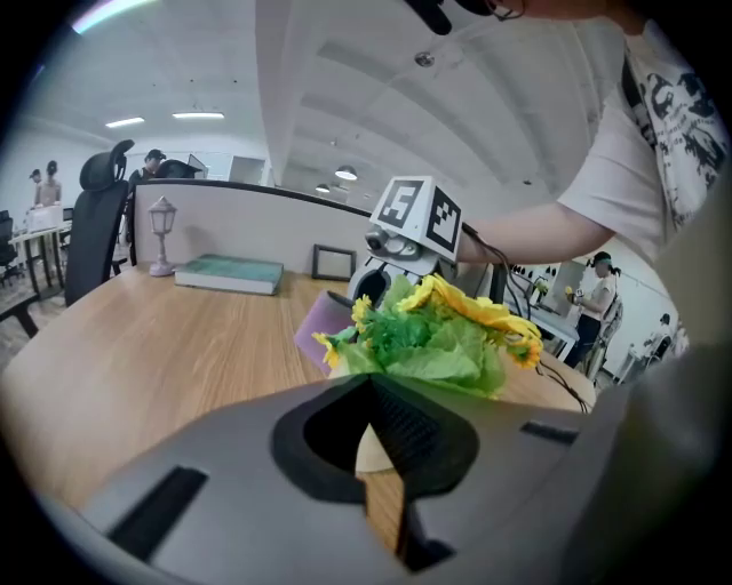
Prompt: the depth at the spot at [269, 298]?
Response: 34.5 centimetres

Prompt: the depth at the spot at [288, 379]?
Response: 17.8 centimetres

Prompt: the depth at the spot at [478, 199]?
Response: 440.0 centimetres

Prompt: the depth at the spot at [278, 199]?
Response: 44.0 centimetres

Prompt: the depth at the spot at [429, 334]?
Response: 12.3 centimetres

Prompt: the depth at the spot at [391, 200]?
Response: 17.9 centimetres

